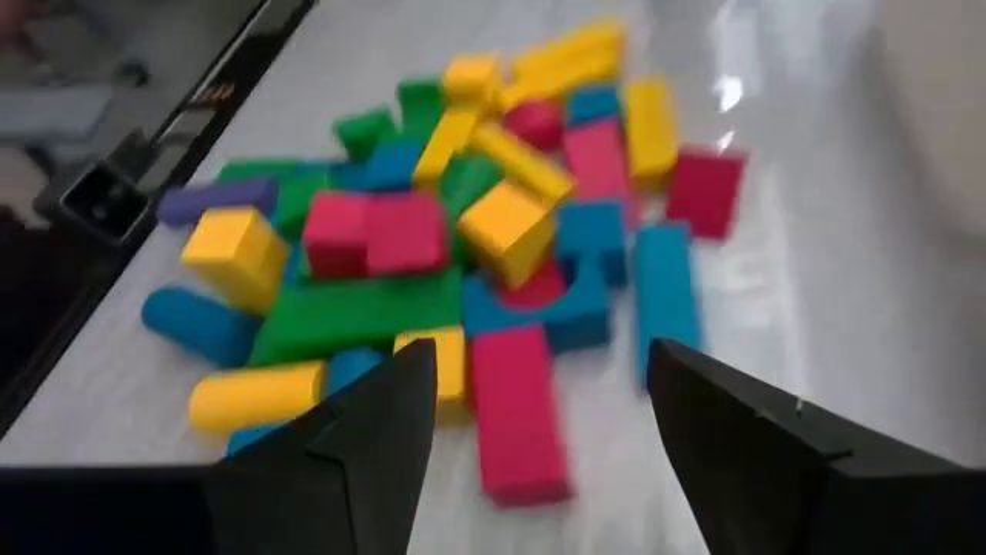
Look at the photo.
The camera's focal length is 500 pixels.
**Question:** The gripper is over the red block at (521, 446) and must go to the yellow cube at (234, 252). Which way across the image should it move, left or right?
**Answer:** Left.

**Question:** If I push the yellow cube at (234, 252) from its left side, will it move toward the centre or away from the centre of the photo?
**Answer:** Toward the centre.

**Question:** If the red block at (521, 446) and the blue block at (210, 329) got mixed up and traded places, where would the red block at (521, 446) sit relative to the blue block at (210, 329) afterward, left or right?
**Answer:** Left.

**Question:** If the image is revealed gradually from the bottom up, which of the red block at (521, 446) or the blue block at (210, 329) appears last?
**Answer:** The blue block.

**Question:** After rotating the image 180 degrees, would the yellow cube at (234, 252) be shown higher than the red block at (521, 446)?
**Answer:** No.

